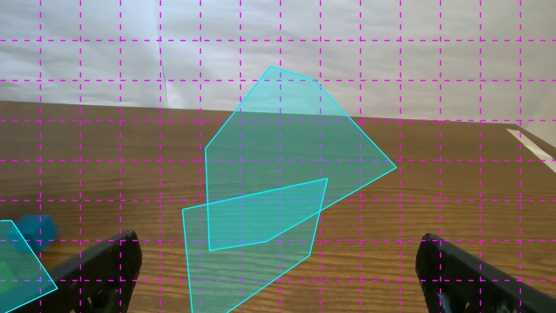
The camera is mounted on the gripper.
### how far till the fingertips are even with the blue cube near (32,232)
Approximately 5.6 inches.

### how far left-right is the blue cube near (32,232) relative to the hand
It comes to 10.0 inches left.

